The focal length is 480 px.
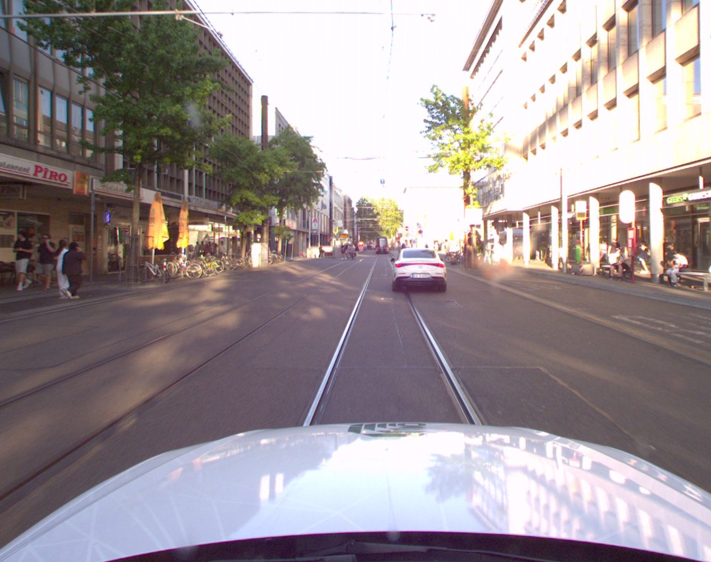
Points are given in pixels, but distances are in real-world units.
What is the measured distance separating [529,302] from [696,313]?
12.7 feet

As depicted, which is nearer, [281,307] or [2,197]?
[281,307]

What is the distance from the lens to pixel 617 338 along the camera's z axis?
311 inches

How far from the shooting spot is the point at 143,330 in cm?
920

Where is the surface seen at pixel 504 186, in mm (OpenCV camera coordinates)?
(10510, -6603, 32584)

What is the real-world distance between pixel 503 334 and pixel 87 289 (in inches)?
543

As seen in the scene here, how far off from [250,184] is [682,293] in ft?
83.6

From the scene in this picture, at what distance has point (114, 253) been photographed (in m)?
26.7

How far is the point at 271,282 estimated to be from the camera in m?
20.8

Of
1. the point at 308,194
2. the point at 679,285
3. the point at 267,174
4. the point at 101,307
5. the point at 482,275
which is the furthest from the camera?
the point at 308,194

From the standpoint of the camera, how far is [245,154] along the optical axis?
96.6 ft

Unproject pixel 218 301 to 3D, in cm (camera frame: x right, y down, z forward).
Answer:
(-385, 53, 1381)

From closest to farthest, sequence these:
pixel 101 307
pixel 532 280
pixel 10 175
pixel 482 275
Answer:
pixel 101 307 → pixel 10 175 → pixel 532 280 → pixel 482 275

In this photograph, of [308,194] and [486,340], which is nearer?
[486,340]

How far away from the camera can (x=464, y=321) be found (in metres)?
9.51

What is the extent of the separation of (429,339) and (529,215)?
3426 centimetres

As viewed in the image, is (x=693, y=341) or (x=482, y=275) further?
(x=482, y=275)

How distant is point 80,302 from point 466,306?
10203 millimetres

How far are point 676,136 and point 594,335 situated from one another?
35.5ft

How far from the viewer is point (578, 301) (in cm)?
1290

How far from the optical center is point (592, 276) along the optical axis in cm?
2048

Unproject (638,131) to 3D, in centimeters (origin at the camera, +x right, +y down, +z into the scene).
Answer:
(1136, -592, 1808)

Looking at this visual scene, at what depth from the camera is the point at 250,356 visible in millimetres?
6888
